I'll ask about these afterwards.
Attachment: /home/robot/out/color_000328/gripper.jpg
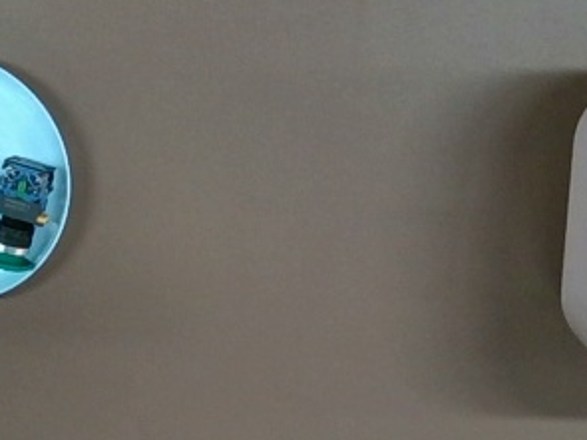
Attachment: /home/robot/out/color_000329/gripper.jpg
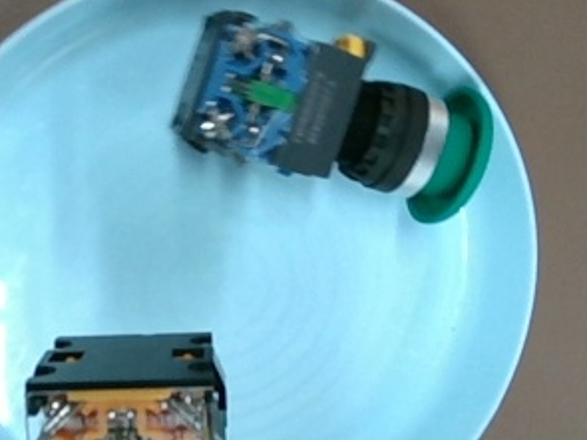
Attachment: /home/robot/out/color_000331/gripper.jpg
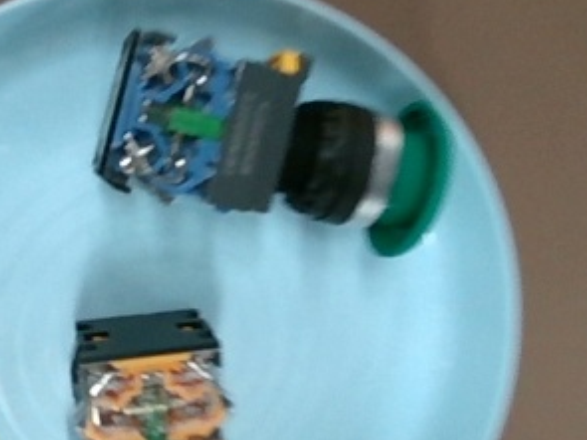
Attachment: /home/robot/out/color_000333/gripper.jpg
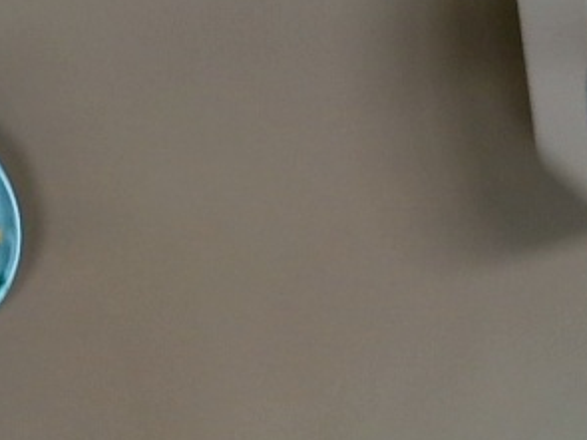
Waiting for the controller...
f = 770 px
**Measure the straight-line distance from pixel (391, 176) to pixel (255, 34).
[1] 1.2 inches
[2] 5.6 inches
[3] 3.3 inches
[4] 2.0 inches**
[2]

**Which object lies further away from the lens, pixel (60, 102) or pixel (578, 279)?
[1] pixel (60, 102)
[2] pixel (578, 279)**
[2]

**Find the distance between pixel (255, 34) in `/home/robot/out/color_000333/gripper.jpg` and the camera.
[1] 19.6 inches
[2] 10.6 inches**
[1]

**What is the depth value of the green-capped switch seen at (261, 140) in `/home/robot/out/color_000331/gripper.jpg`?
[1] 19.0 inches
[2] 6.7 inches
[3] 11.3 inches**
[2]

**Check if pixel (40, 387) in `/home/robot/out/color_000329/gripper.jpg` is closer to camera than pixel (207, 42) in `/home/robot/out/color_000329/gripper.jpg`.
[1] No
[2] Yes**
[2]

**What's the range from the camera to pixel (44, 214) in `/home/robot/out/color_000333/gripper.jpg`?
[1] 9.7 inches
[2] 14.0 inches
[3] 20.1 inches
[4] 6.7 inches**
[3]

